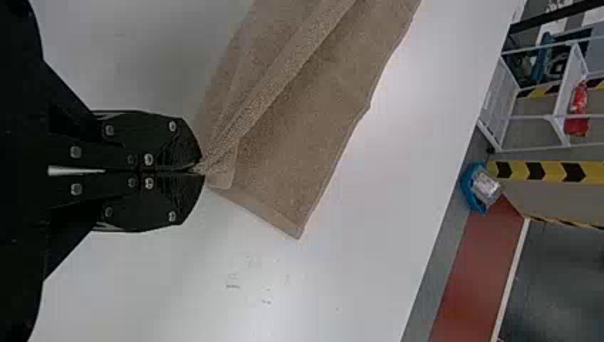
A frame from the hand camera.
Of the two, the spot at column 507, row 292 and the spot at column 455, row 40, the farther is the spot at column 507, row 292.
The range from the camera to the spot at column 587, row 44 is 210cm.
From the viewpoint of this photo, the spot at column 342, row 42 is 40cm away.
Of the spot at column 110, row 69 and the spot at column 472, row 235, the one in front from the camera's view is the spot at column 110, row 69.
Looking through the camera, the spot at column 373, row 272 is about 46cm away.
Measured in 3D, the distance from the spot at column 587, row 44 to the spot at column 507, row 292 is 196cm.
